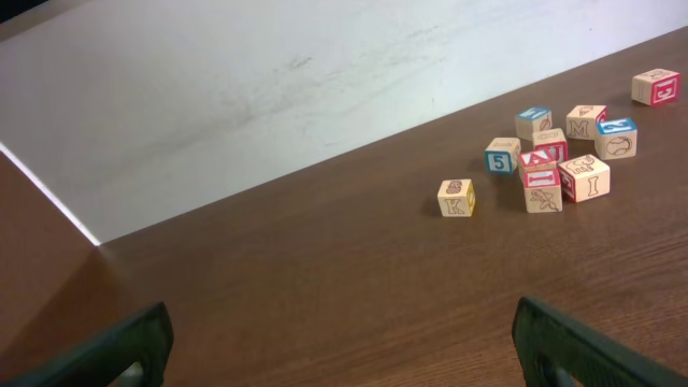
fingertip-to-blue-faced cube at (502, 151) distance: 35.8 centimeters.
